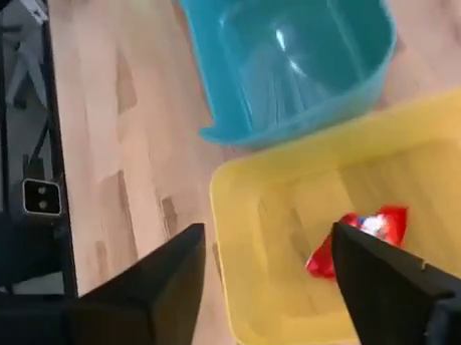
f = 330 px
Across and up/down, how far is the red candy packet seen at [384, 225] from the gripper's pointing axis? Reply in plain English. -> Go 8.7 centimetres to the right and 5.2 centimetres down.
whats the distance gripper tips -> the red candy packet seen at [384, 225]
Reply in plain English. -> Distance from the fingertips to the red candy packet seen at [384, 225]: 14.5 centimetres.
